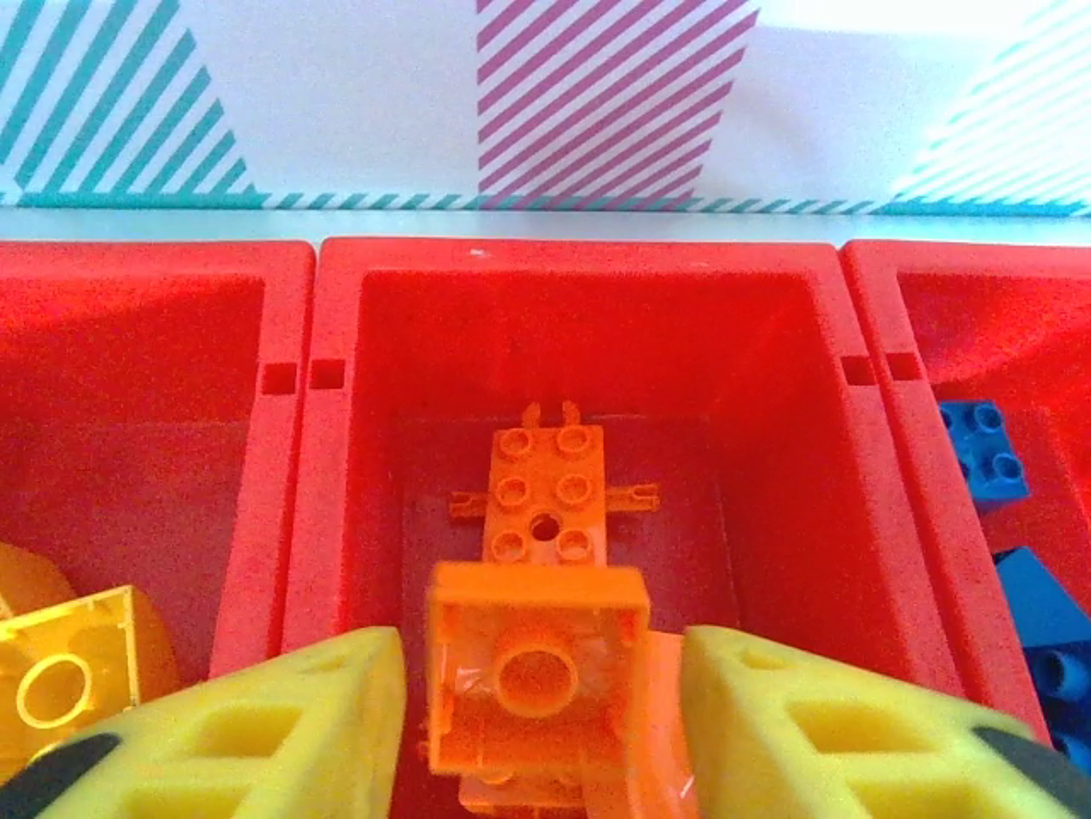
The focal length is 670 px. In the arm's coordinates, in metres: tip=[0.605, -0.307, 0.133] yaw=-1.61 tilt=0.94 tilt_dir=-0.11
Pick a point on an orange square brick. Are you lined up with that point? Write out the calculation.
Orange square brick: pixel (537, 657)
Spot straight below the gripper: (541, 665)
Error right in the picture ≈ 0.000 m
Error up in the picture ≈ 0.001 m
Picture right, in the arm's axes = (cos(yaw), sin(yaw)) = (cos(-1.61), sin(-1.61)) = (-0.039, -0.999)
Picture up, in the arm's axes = (-sin(yaw), cos(yaw)) = (0.999, -0.039)
Move = error right × picture right + error up × picture up = 0.000 × (-0.039, -0.999) + 0.001 × (0.999, -0.039) = (0.001, 0.000) m
New position = tip + move = (0.605, -0.307) + (0.001, 0.000) = (0.606, -0.307) m
Distance to move = √(0.001² + 0.000²) = 0.001 m
Lined up (within 0.02 m)? 0.001 < 0.02, so yes
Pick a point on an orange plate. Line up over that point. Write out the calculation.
Orange plate: pixel (546, 492)
Spot straight below the gripper: (541, 665)
Error right in the picture ≈ 0.009 m
Error up in the picture ≈ 0.051 m
Picture right, in the arm's axes = (cos(yaw), sin(yaw)) = (cos(-1.61), sin(-1.61)) = (-0.039, -0.999)
Picture up, in the arm's axes = (-sin(yaw), cos(yaw)) = (0.999, -0.039)
Move = error right × picture right + error up × picture up = 0.009 × (-0.039, -0.999) + 0.051 × (0.999, -0.039) = (0.051, -0.011) m
New position = tip + move = (0.605, -0.307) + (0.051, -0.011) = (0.656, -0.318) m
Distance to move = √(0.051² + (-0.011)²) = 0.052 m
Lined up already (within 0.02 m)? 0.052 ≥ 0.02, so no
